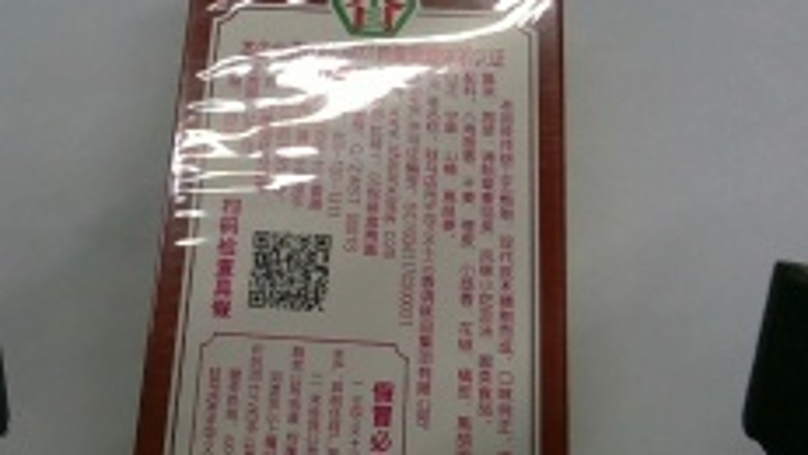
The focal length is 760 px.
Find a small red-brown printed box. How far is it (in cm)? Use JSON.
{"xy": [362, 327], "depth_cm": 10.7}
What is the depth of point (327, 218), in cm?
11.2
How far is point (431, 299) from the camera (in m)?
0.107
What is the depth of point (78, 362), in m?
0.134
